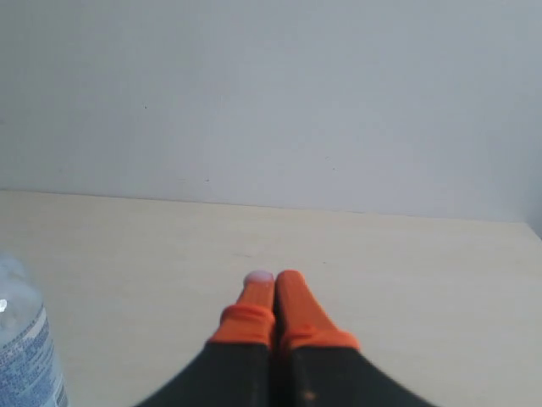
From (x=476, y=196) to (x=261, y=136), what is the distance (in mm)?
359

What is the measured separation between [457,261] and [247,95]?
1.266 ft

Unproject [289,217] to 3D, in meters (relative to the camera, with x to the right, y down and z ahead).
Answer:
(0.031, 0.049, 0.680)

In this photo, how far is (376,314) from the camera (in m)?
0.50

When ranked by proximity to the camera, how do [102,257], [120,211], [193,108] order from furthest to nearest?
[120,211] → [193,108] → [102,257]

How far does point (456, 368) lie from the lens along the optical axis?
17.47 inches

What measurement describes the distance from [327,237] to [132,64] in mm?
379

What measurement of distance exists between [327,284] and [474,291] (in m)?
0.19

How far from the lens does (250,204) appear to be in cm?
70.4

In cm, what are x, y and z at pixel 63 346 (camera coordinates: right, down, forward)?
(-21.5, 16.6, 44.1)

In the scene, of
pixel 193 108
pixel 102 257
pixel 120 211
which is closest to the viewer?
pixel 102 257

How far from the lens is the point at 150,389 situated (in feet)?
1.32

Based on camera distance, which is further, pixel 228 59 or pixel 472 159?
pixel 472 159

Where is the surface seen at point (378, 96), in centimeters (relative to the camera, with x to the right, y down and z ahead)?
(15.5, -13.0, 59.9)

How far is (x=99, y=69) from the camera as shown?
0.60 metres

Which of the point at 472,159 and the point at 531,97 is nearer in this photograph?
the point at 531,97

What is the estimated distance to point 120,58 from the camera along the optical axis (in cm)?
58.9

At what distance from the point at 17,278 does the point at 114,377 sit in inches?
7.13

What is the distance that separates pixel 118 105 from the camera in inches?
24.59

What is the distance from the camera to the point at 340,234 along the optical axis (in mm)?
645

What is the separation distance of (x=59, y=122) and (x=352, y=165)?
17.97 inches

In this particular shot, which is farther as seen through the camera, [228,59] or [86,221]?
[86,221]

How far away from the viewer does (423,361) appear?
449 mm
